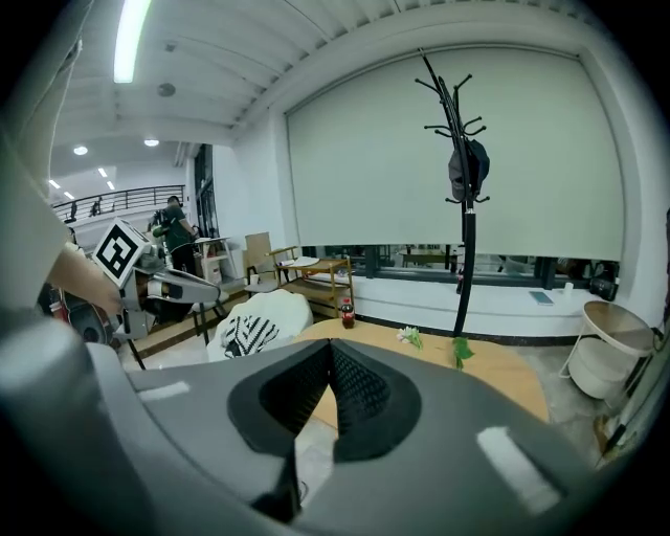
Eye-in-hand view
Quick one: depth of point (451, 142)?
Around 33.5 inches.
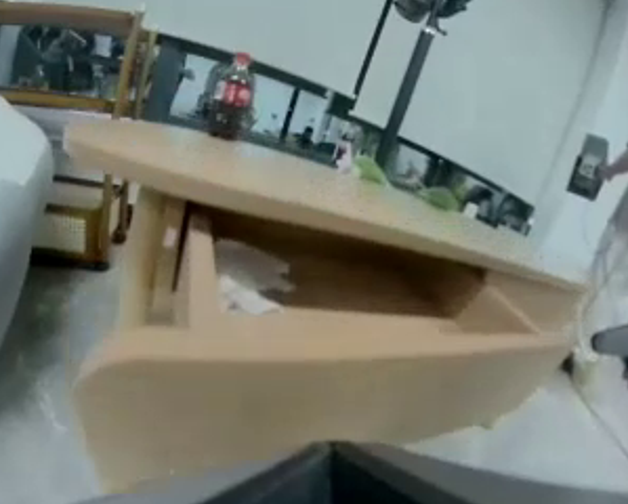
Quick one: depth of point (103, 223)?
Around 30.6 inches.
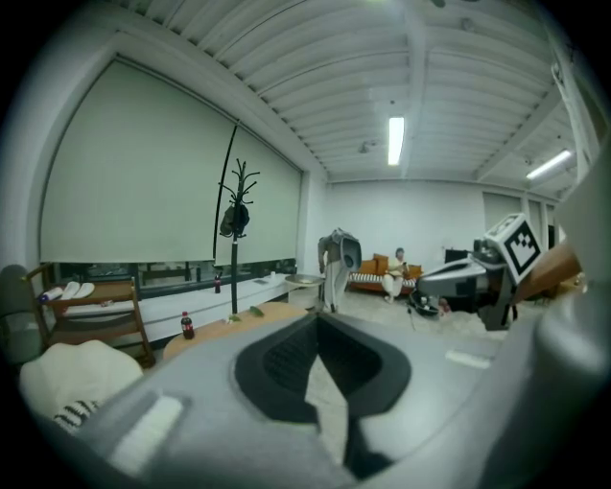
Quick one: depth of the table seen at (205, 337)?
Around 26.0 inches.
